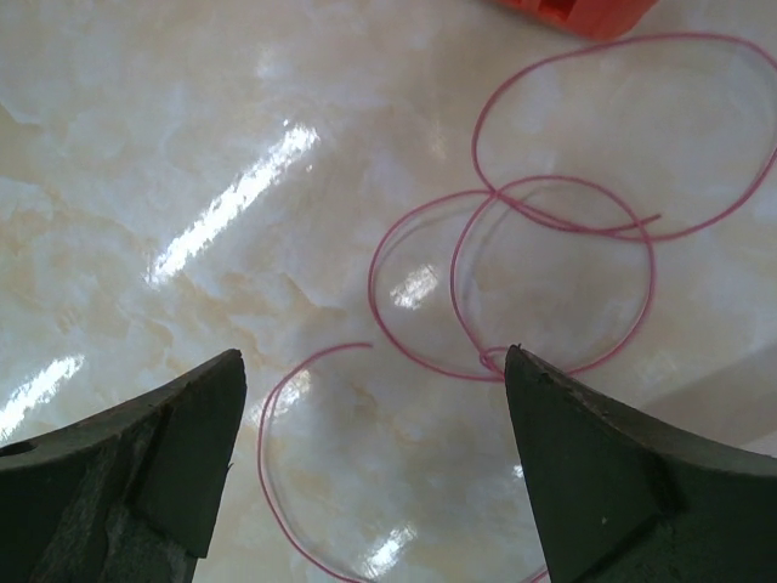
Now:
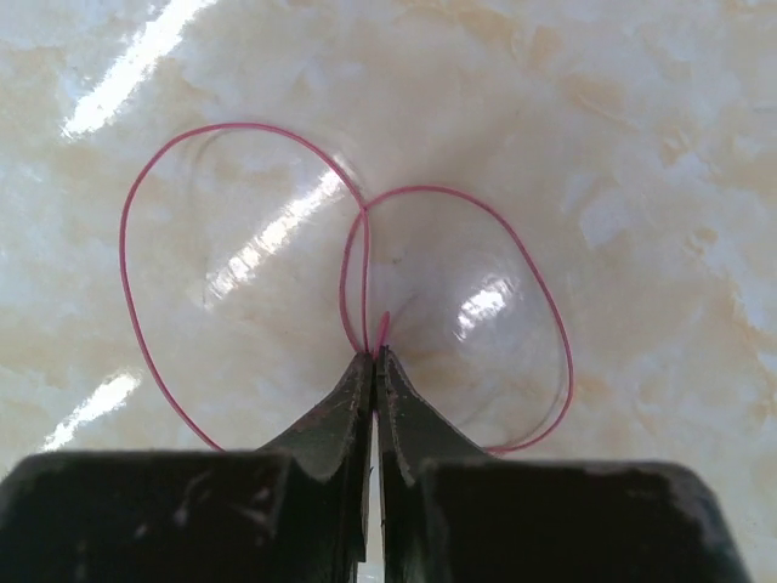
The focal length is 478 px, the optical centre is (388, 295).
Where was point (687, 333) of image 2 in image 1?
out of view
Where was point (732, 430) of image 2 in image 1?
out of view
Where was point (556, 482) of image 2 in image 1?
on the gripper
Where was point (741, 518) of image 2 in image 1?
out of view
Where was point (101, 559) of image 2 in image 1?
on the gripper
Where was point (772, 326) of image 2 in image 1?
out of view
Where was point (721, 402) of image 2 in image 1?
out of view
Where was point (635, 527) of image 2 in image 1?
on the gripper
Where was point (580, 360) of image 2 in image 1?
out of view
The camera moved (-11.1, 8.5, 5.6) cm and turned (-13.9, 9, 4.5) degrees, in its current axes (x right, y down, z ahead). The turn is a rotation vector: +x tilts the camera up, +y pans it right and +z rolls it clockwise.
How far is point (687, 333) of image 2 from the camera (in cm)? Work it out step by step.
Match in image 1: out of view, so can't triangulate
Depth by eye ≈ 14.8 cm
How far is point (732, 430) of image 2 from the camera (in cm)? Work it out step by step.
Match in image 1: out of view, so can't triangulate
Depth by eye ≈ 15.8 cm
